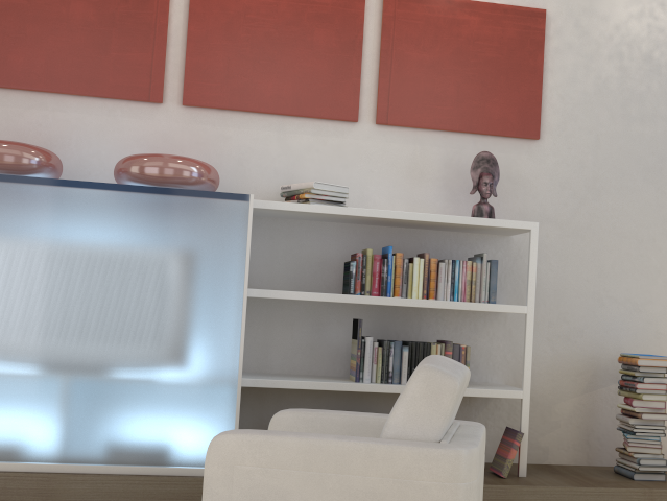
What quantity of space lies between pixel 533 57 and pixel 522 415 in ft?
7.04

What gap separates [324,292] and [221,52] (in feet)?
4.86

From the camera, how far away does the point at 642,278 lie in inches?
221

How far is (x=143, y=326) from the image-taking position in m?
4.51

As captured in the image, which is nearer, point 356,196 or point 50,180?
point 50,180

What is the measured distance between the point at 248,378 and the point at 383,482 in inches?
74.0

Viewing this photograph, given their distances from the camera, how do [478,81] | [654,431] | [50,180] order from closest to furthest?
[50,180], [654,431], [478,81]

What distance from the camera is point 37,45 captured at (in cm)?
514

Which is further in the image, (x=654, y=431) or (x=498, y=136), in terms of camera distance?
(x=498, y=136)

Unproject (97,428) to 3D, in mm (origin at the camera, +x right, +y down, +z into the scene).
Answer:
(-1126, 851, 4458)

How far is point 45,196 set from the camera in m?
4.48

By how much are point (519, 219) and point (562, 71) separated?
0.95m

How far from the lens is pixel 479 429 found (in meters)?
3.57

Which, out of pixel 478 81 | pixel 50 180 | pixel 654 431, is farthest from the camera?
pixel 478 81

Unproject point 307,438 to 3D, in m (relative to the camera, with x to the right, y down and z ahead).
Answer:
(-0.09, 0.63, 3.10)

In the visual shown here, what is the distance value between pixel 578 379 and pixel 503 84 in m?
1.84

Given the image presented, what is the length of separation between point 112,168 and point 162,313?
1.09 meters

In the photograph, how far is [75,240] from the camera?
4.49m

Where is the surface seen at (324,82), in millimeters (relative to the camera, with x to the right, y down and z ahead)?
(-53, -966, 5366)

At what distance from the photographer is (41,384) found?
14.5 feet

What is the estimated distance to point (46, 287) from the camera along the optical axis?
4.46 meters

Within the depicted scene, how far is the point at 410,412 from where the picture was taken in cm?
317

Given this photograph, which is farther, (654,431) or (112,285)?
(654,431)
